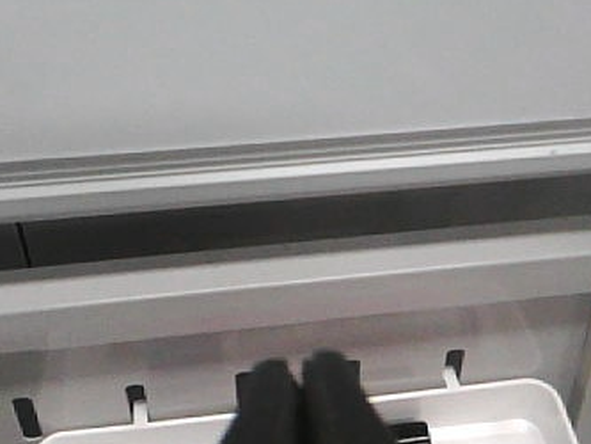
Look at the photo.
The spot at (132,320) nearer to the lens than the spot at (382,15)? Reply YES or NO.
NO
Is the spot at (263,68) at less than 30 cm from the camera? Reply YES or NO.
YES
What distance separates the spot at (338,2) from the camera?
22.5 cm
